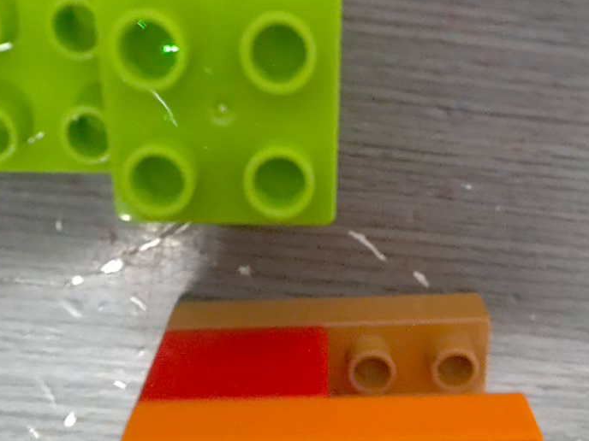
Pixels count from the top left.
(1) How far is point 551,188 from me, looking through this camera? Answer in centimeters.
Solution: 10.4 centimeters.
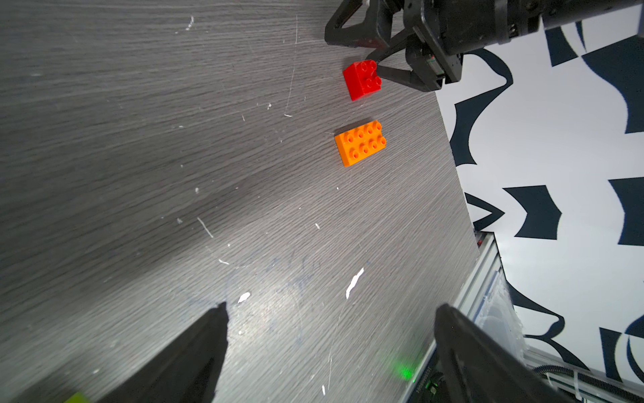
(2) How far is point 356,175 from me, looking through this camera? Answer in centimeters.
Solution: 24.8 centimeters.
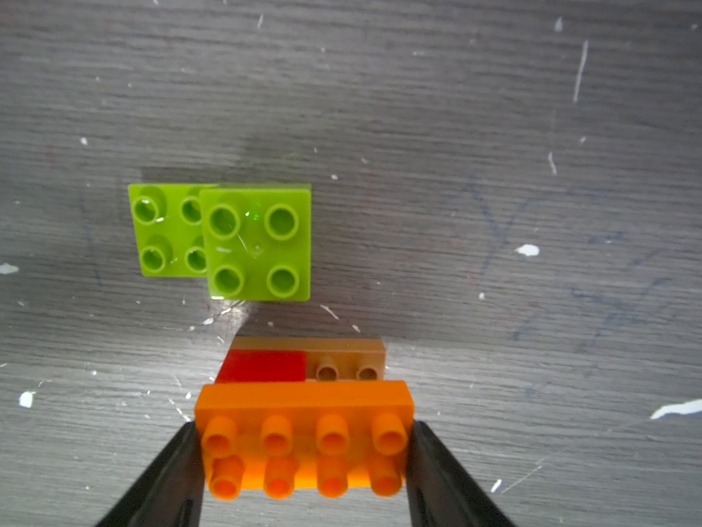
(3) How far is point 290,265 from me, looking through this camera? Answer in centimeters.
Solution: 8.2 centimeters.
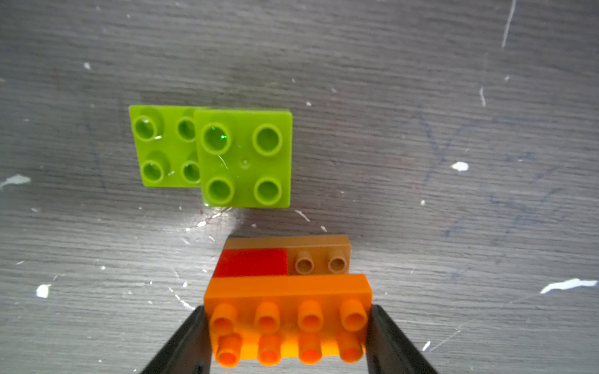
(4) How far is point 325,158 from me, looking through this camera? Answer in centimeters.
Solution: 10.2 centimeters.
